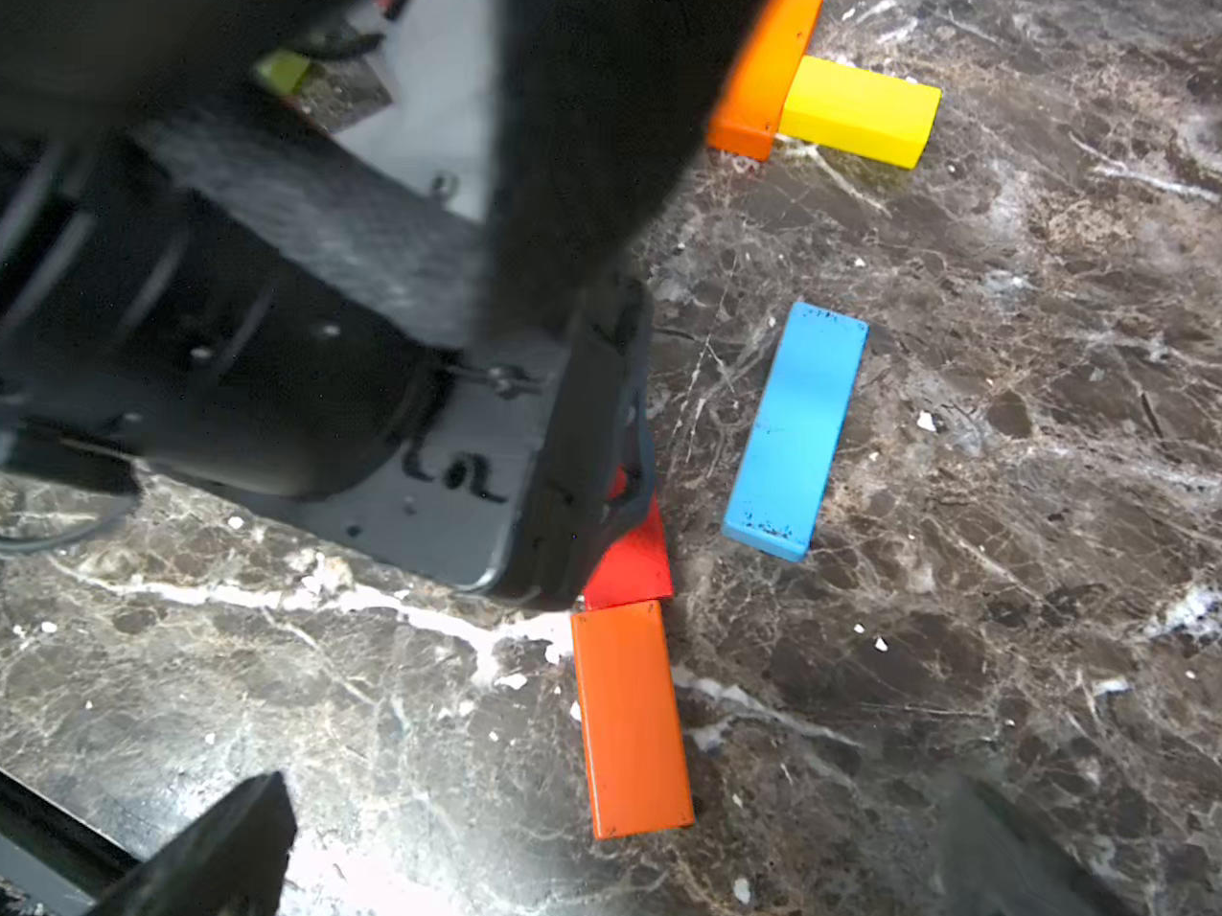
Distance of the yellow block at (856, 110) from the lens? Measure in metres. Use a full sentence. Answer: The yellow block at (856, 110) lies at roughly 0.272 m from the camera.
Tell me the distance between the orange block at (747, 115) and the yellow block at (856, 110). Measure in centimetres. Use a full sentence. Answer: A straight line from the orange block at (747, 115) to the yellow block at (856, 110) would be 4.6 cm long.
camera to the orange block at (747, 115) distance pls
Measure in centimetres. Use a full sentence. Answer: Relative to the camera, the orange block at (747, 115) sits at a depth of 27.6 cm.
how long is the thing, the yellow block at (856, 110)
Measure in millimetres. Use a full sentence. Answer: The overall length of the yellow block at (856, 110) works out to 60 mm.
